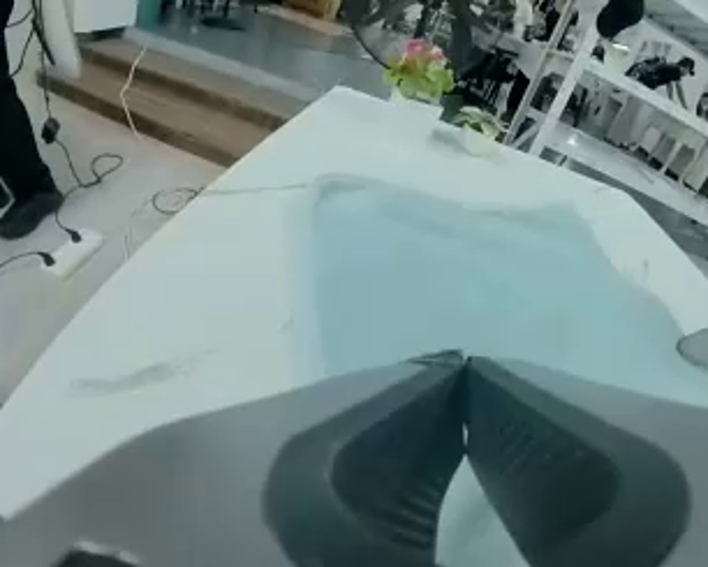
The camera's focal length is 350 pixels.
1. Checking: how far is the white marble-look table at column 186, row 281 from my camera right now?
22.8 cm.
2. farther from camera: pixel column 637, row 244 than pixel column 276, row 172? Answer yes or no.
yes
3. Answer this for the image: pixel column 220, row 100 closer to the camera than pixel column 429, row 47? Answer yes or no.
no
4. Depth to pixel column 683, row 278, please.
The camera is 37.7 cm from pixel column 683, row 278.
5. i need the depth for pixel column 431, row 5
It's roughly 106.4 cm from the lens.
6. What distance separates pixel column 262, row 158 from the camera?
I'd say 35.3 cm.
